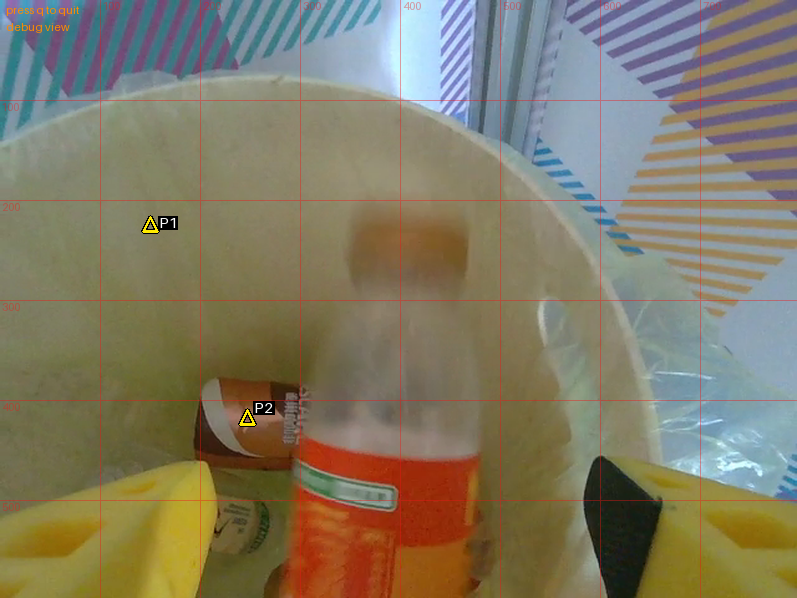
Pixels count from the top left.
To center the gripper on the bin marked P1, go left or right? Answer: Left
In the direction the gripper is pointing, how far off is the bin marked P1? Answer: Roughly 14 cm
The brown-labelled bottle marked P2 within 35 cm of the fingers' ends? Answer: Yes
